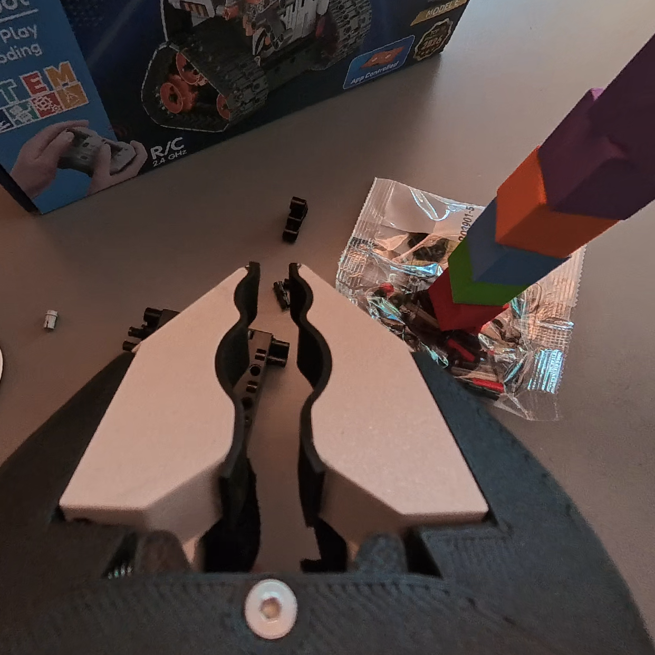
Distance of point (601,256) from the lens? In inches, please. Round it. Tell me briefly.

Looks like 11 in.

camera to point (209,114) distance pls
In inches, please. Round it. Tell me briefly.

Somewhere near 10 in.

In this picture, how far from the camera is point (418,144)? In inches, please. Round it. Tell me briefly.

Depth: 12 in.

Which has more distance from the camera: point (45,212) or point (483,649)? Answer in a sentence.

Point (45,212) sits farther back.

which one closer to camera, point (317,148) or point (305,440)? Answer in a sentence.

Point (305,440) is the nearer one.

